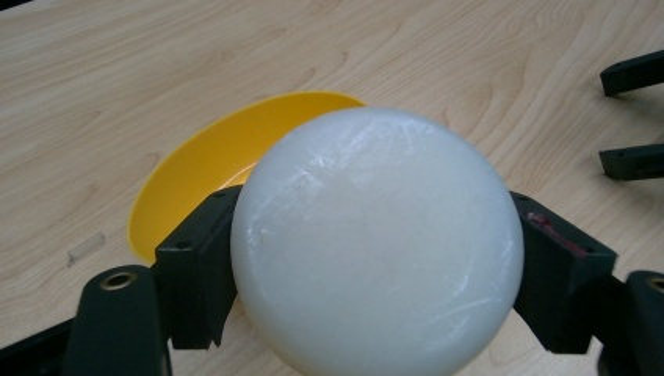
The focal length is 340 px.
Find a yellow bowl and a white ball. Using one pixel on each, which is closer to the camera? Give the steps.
Yellow bowl: pixel (209, 165), depth ≈ 17.3 cm
White ball: pixel (376, 240), depth ≈ 6.9 cm
Depths: 6.9 < 17.3
Closer to the camera: white ball
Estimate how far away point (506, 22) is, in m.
0.303
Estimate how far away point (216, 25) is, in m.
0.298
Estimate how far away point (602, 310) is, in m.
0.066
